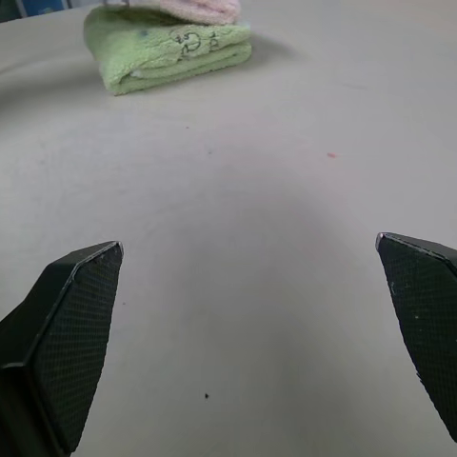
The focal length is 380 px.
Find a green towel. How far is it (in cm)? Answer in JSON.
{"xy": [143, 48], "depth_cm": 36.1}
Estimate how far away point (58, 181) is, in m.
0.28
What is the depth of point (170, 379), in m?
0.17
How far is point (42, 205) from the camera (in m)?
0.26
